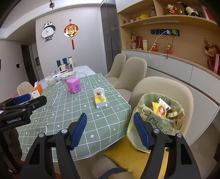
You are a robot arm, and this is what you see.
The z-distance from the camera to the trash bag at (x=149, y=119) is 0.251 meters.
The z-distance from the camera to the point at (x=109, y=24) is 1.440 meters.
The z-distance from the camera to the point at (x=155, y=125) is 0.235 meters.
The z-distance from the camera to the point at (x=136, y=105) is 0.447 meters.
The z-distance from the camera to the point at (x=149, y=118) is 0.252 meters.
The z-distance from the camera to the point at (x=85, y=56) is 2.017 meters.
